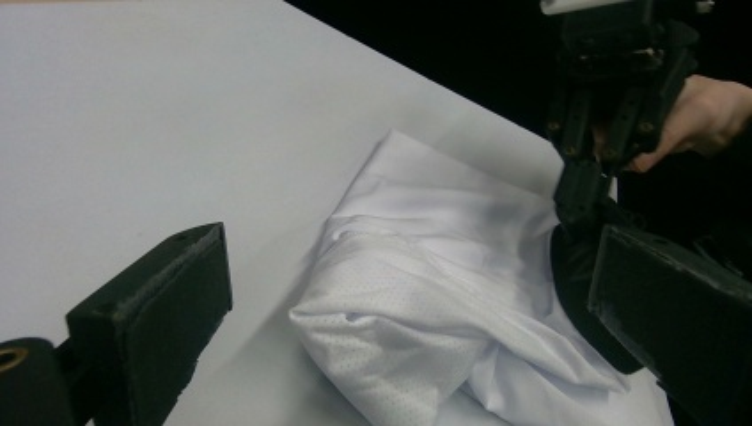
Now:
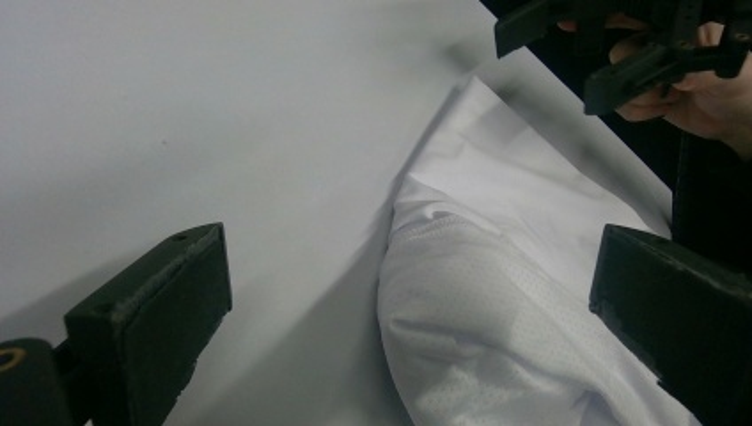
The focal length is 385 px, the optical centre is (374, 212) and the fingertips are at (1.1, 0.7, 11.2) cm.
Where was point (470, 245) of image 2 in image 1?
[363, 250]
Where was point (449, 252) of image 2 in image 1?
[344, 259]
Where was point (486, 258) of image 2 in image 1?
[374, 256]
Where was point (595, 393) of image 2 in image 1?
[492, 338]
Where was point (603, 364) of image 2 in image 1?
[488, 311]
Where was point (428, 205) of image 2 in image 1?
[337, 230]
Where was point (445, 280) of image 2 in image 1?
[338, 277]
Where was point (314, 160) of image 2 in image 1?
[254, 221]
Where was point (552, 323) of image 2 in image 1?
[435, 292]
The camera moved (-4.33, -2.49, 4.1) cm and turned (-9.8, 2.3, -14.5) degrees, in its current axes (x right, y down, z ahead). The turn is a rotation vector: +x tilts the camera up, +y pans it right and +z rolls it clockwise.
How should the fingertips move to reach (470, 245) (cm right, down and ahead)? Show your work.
In image 1: (363, 250)
Lens distortion: small
Corrected for the turn = (363, 250) rotated by (9.8, -2.3, 14.5) degrees = (347, 179)
Shift in x = 347 - 470 = -123 px
Pixels from centre = 347 - 374 = -27 px
Depth = (focal length · move right - pixels from centre · move ahead) / shift = (385 · (-4.33) - (-27) · 4.1) / (-123) = (-1667.05 - (-110.7)) / (-123) = -1556.35 / (-123) = 12.7 cm
Right of the camera = (x - centre x) · depth / focal length = (470 - 374) · 12.7 / 385 = 3.2 cm
Down from the camera = (y - centre y) · depth / focal length = (245 - 212) · 12.7 / 385 = 1.1 cm
Offset = (right, down, depth) - fingertips = (3.2, 1.1, 12.7) - (1.1, 0.7, 11.2) = (2.1, 0.4, 1.5) cm
Between the fingers? maybe
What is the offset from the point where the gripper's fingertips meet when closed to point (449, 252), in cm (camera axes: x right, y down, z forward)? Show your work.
In image 1: (344, 259)
Lens distortion: small
Corrected for the turn = (344, 259) rotated by (9.8, -2.3, 14.5) degrees = (326, 183)
Shift in x = 326 - 449 = -123 px
Pixels from centre = 326 - 374 = -48 px
Depth = (focal length · move right - pixels from centre · move ahead) / shift = (385 · (-4.33) - (-48) · 4.1) / (-123) = (-1667.05 - (-196.8)) / (-123) = -1470.25 / (-123) = 12.0 cm
Right of the camera = (x - centre x) · depth / focal length = (449 - 374) · 12.0 / 385 = 2.3 cm
Down from the camera = (y - centre y) · depth / focal length = (252 - 212) · 12.0 / 385 = 1.2 cm
Offset = (right, down, depth) - fingertips = (2.3, 1.2, 12.0) - (1.1, 0.7, 11.2) = (1.2, 0.5, 0.8) cm
Between the fingers? maybe
